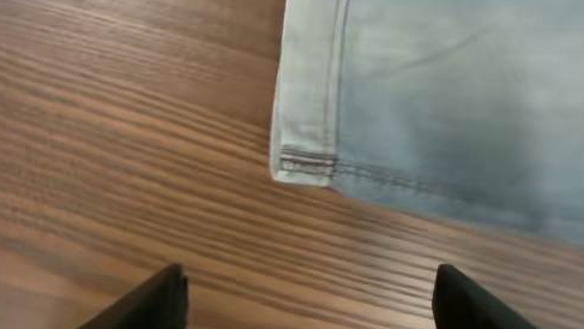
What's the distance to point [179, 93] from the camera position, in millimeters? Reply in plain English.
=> Looking through the camera, point [179, 93] is about 224 mm away.
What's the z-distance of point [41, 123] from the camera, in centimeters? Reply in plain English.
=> Point [41, 123] lies at roughly 22.8 cm from the camera.
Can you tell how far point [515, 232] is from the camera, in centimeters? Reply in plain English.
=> The camera sees point [515, 232] at a depth of 25.9 cm.
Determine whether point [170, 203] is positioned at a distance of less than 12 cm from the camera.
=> no
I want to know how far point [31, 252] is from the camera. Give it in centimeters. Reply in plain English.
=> Point [31, 252] has a depth from the camera of 25.3 cm.
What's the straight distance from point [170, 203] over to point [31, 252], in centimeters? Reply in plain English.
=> As the crow flies, point [170, 203] to point [31, 252] is 9.3 cm.
